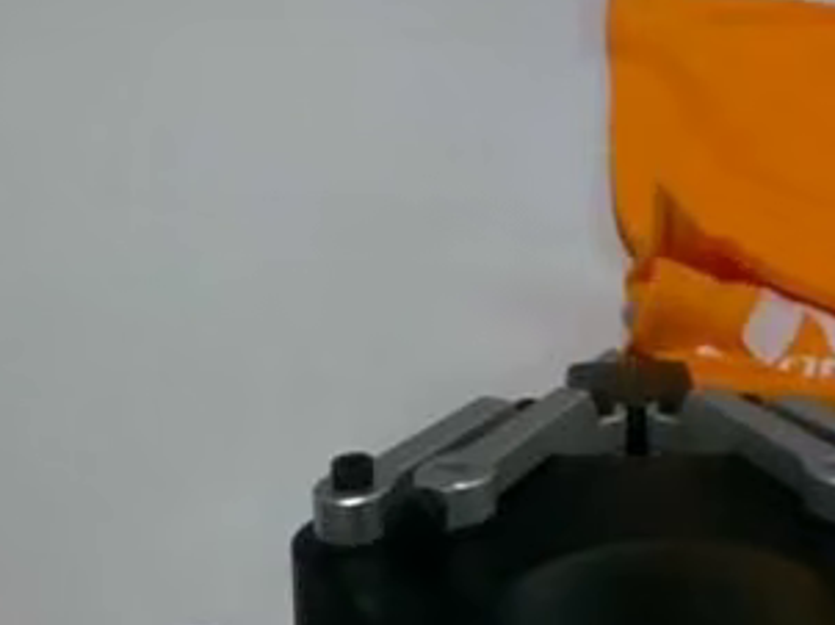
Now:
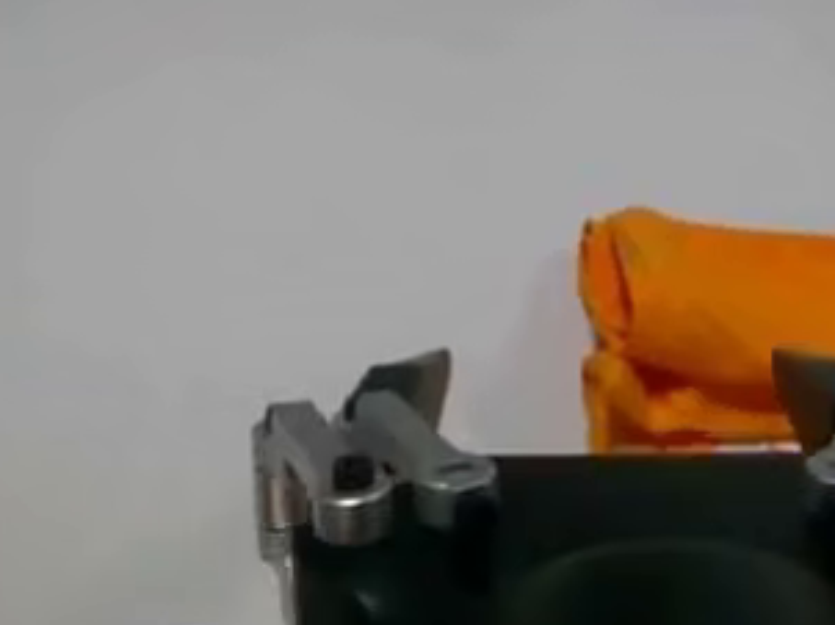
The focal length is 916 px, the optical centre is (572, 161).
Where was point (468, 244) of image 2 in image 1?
[549, 230]
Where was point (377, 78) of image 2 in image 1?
[453, 39]
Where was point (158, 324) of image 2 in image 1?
[254, 299]
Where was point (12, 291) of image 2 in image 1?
[112, 255]
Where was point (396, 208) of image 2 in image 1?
[477, 186]
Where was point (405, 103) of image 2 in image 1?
[481, 68]
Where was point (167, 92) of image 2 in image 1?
[246, 43]
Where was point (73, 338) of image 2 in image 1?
[174, 309]
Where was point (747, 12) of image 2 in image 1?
out of view
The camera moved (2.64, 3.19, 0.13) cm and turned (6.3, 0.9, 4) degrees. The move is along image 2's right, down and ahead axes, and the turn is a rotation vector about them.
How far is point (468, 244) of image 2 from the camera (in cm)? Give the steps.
Same point in image 1: (549, 230)
Lens distortion: small
Corrected for the turn = (549, 230) rotated by (-6.3, -0.9, -4) degrees = (543, 335)
Parallax in y = 335 - 244 = 91 px
Pixels from centre = 335 - 161 = 174 px
Depth = (focal length · move down - pixels from centre · move ahead) / parallax = (916 · 3.19 - 174 · 0.13) / 91 = (2922.04 - 22.62) / 91 = 2899.42 / 91 = 31.9 cm
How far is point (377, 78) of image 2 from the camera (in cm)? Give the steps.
Same point in image 1: (453, 39)
Lens distortion: small
Corrected for the turn = (453, 39) rotated by (-6.3, -0.9, -4) degrees = (435, 149)
Parallax in y = 149 - 78 = 71 px
Pixels from centre = 149 - 161 = -12 px
Depth = (focal length · move down - pixels from centre · move ahead) / parallax = (916 · 3.19 - (-12) · 0.13) / 71 = (2922.04 - (-1.56)) / 71 = 2923.6 / 71 = 41.2 cm
